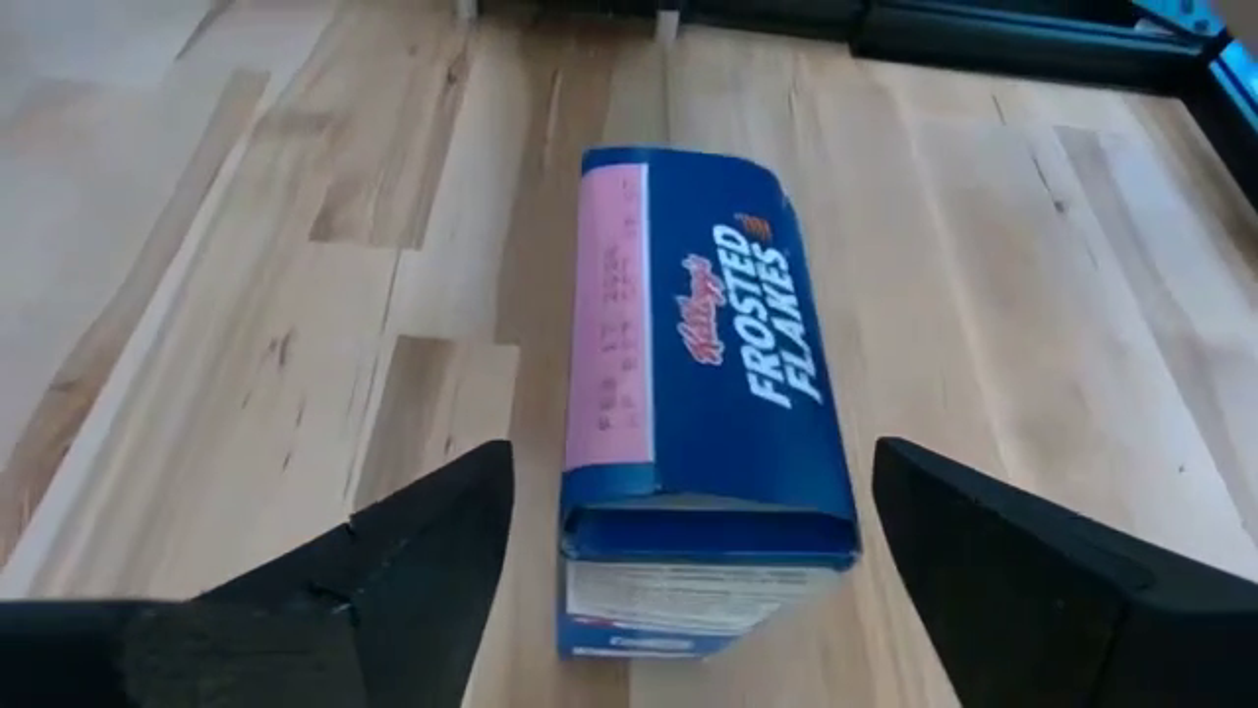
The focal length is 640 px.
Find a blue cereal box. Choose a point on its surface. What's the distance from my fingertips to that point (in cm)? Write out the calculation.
Where the fingertips would meet: pixel (705, 464), depth: about 10.9 cm
Blue cereal box: pixel (710, 533), depth: about 8.3 cm
Ahead = object depth - fingertip depth = 8.3 - 10.9 = -2.6 cm
Right of the fingertips: about -0.2 cm
Down from the fingertips: about 0.5 cm
Distance = sqrt(ahead^2 + right^2 + down^2) = sqrt((-2.6)^2 + (-0.2)^2 + 0.5^2) = 2.7 cm
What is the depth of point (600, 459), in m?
0.082
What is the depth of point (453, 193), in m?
0.270
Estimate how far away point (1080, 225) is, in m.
0.308
